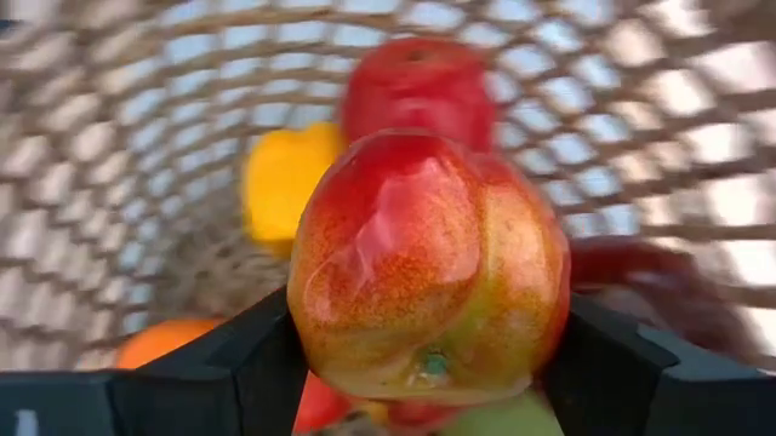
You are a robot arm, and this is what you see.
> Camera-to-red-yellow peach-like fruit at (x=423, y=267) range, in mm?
70 mm.
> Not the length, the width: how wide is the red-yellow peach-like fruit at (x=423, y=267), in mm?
I'd put it at 57 mm.
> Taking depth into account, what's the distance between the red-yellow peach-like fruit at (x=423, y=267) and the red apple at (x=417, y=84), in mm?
I get 110 mm.
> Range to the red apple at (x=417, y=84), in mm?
160 mm or so.
